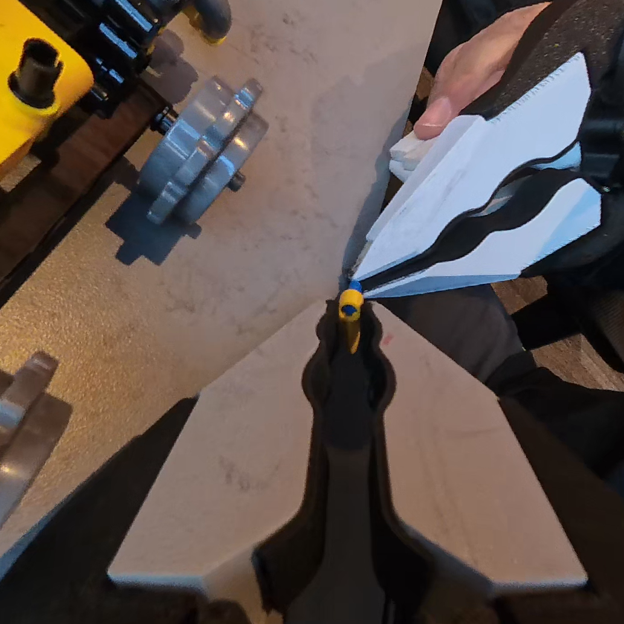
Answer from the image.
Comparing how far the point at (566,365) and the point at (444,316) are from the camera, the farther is the point at (566,365).
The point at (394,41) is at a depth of 0.235 m.
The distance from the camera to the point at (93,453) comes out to 0.104 m.
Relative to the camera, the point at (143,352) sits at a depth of 0.118 m.
